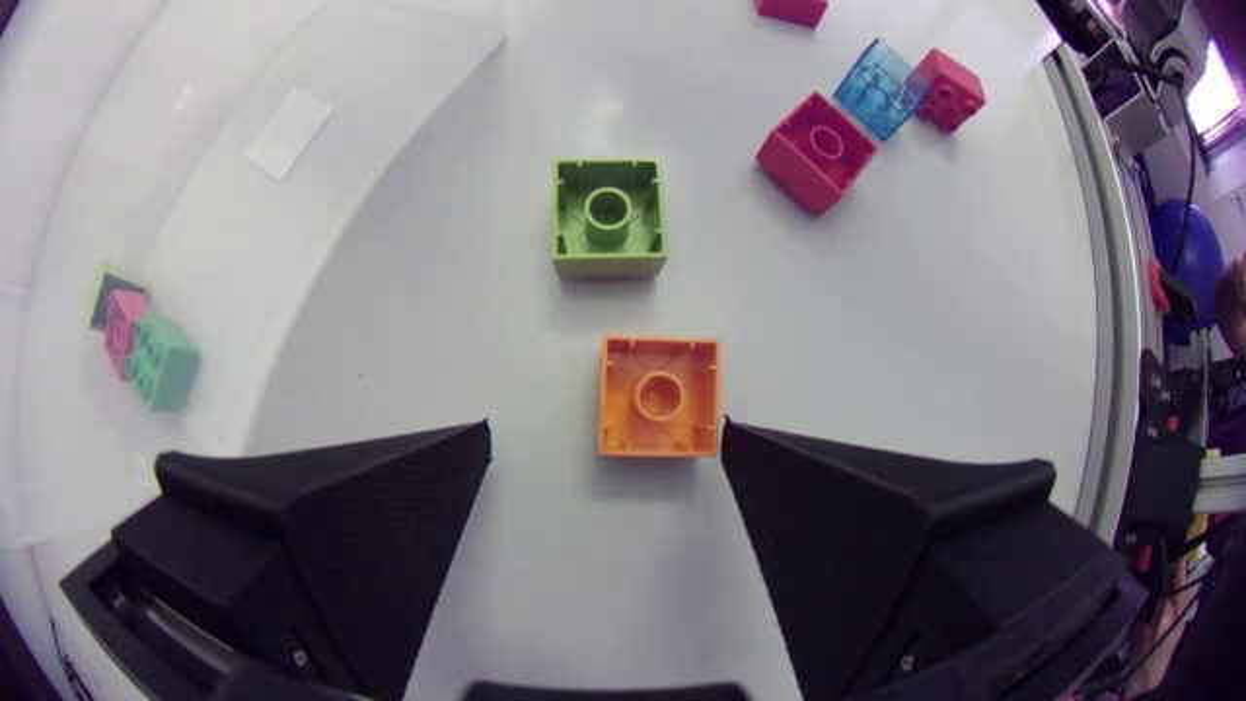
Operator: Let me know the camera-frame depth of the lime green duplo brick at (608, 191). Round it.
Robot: 12cm or so.
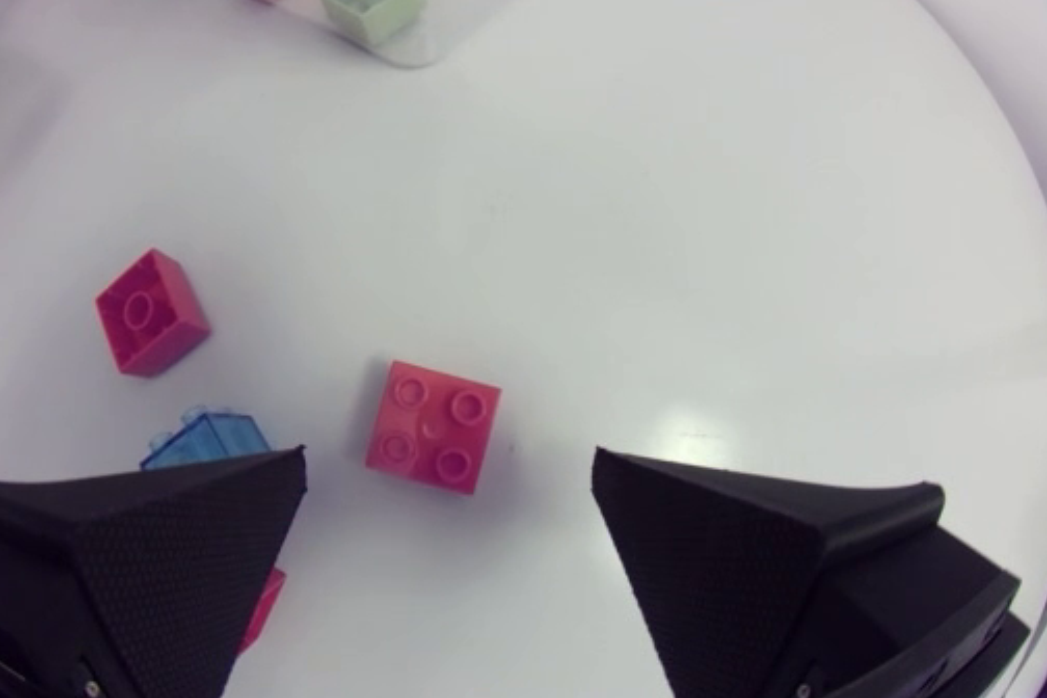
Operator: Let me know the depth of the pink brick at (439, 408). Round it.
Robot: 13cm or so.
